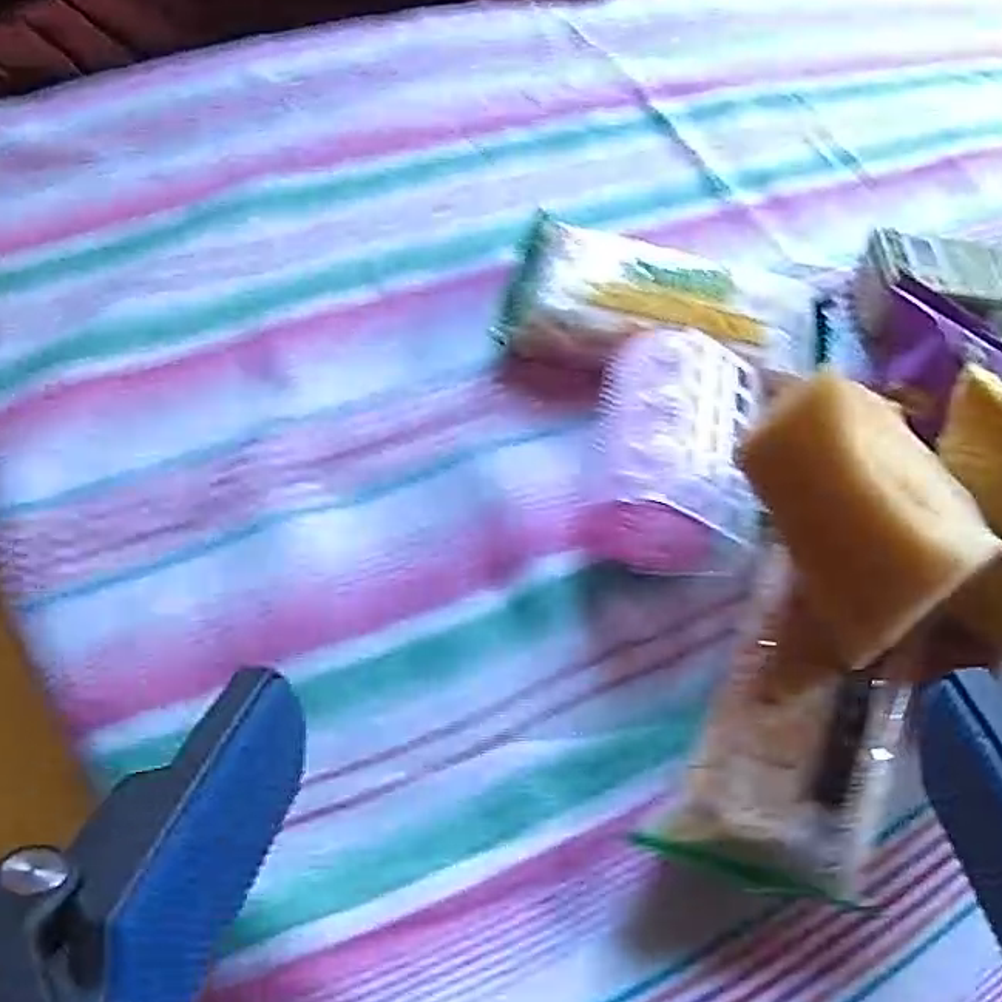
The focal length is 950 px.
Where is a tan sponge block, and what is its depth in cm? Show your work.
Location: (882, 533)
Edges: (766, 414), (933, 611)
Size in the image = √((933 - 766)² + (611 - 414)²) = 258 px
Physical size ≈ 5.8 cm
Distance = focal length × physical size / size in the image = 950 × 5.8 / 258 = 21.4 cm
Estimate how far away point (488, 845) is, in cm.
20.4
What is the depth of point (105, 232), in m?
0.30
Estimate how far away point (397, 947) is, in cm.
18.4
